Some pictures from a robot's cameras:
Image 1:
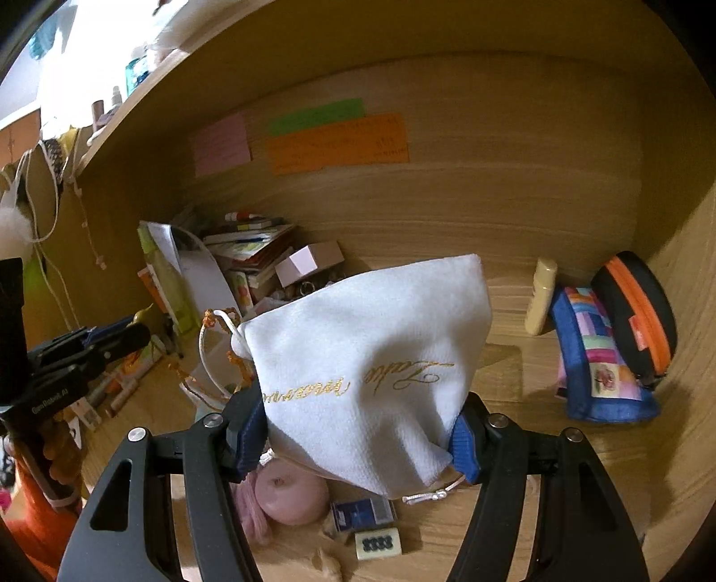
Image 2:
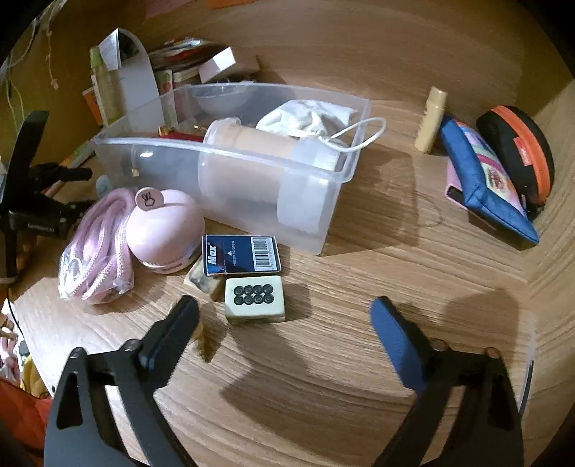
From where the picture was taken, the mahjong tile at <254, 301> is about 119 mm away.
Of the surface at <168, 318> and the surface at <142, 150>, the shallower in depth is the surface at <168, 318>.
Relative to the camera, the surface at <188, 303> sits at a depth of 91 mm.
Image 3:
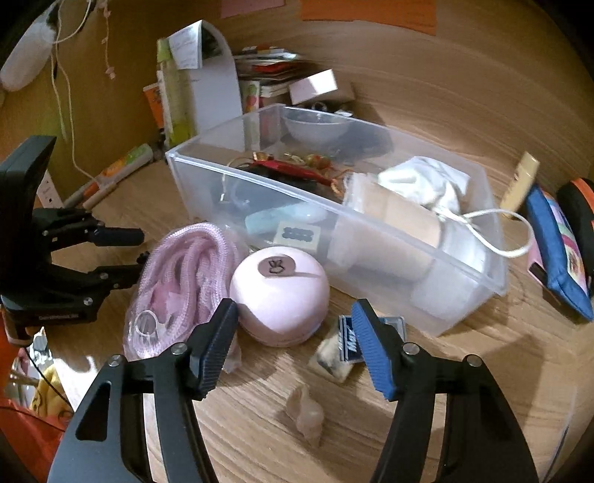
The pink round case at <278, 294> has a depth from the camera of 117 mm.
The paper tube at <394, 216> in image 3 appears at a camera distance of 127 mm.
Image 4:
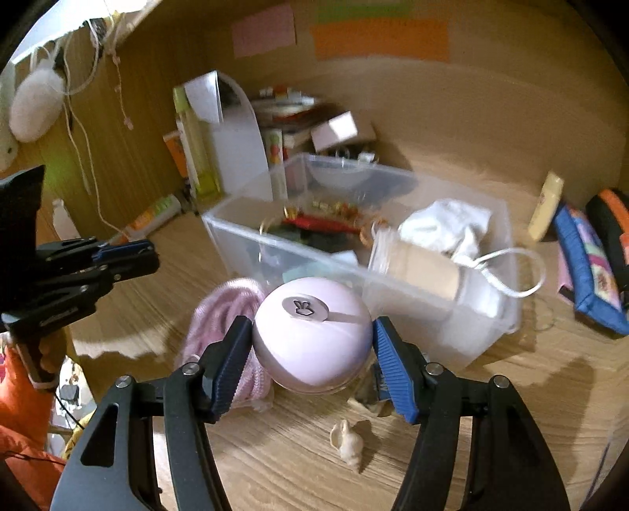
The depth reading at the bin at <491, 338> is 113 mm.
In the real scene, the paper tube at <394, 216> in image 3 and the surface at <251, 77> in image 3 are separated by 276 mm, point to point.
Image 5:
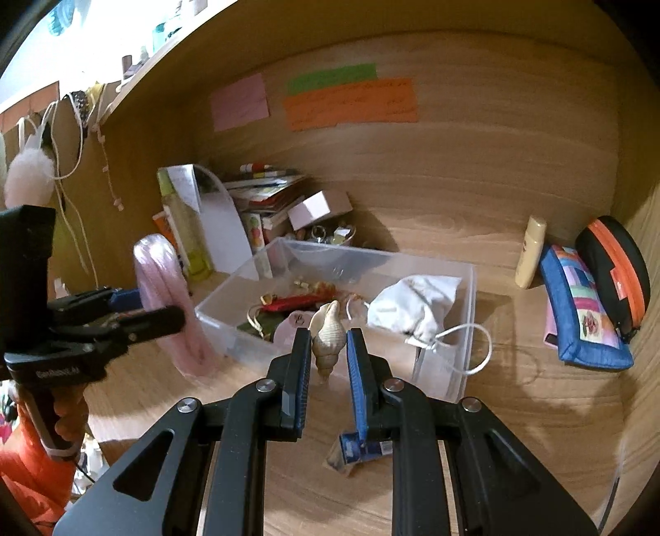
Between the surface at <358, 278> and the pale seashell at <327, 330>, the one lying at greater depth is the surface at <358, 278>.
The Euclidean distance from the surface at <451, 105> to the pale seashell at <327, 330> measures 316 mm.
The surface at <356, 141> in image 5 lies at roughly 337 mm from the camera.
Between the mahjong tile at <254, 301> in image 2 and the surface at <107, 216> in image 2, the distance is 164 mm.
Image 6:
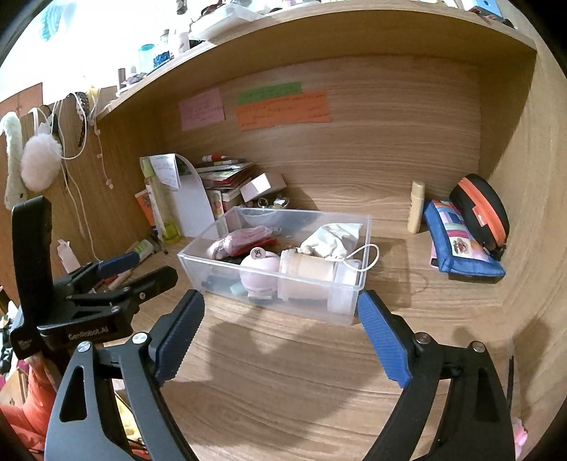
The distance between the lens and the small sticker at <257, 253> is 287 mm.
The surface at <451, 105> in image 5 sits 243 mm from the camera.
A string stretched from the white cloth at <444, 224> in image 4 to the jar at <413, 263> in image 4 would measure 55 mm.
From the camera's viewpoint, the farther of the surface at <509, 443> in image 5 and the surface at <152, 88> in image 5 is the surface at <152, 88> in image 5.
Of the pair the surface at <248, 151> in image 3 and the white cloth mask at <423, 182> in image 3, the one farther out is the surface at <248, 151> in image 3.
